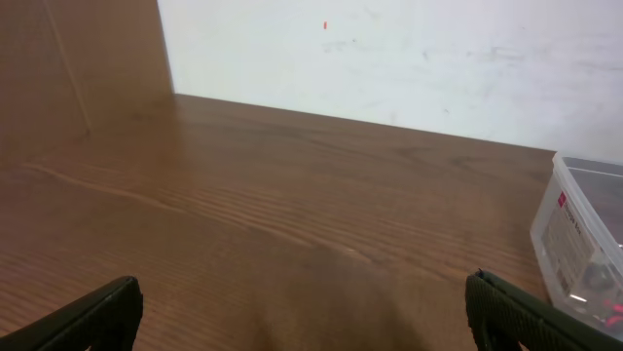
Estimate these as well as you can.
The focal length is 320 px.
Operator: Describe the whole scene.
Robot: A mostly bare brown surface with a wood-like look stretches across the view, with a pale, slightly marked wall behind it and a brown upright panel at the left. A clear or whitish plastic container is partly visible at the right edge. Two dark gripper fingers reach in from the lower left and lower right corners.
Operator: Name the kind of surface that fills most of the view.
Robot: A brown, wood-like surface
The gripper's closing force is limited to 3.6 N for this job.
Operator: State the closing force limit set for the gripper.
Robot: The gripper's closing force limit is 3.6 N.
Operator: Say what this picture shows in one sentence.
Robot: The picture shows a nearly empty brown surface seen between two dark gripper fingers, with a pale plastic container at the right edge and a whitish wall behind.
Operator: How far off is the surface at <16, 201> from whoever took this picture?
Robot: Approximately 38.6 cm.
